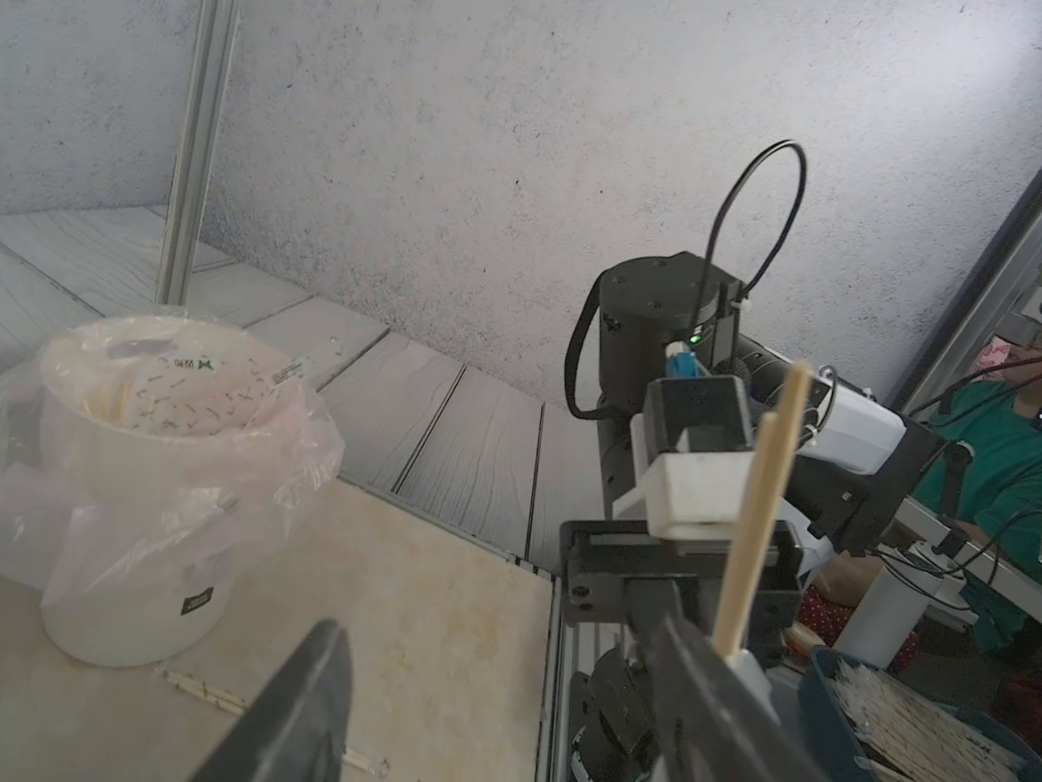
In this gripper camera view, is the bagged white bin seen at column 151, row 452 too wide to fit between fingers that open to 40 centimeters?
no
which way should the bagged white bin seen at column 151, row 452 move sideways to be horizontally centered in the image? one word please.
right
